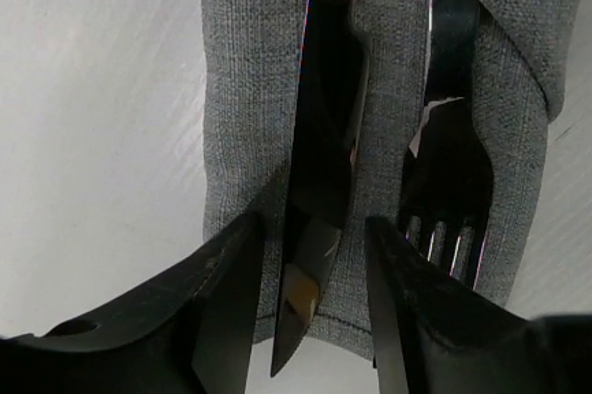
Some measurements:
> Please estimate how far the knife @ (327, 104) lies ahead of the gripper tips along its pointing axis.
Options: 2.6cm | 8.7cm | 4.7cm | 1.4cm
1.4cm
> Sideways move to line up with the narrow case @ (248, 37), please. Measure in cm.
left: 1.4cm
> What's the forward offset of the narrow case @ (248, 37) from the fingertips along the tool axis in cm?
2.2cm
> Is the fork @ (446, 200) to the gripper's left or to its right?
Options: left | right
right
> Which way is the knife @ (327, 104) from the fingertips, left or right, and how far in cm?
right: 0.4cm
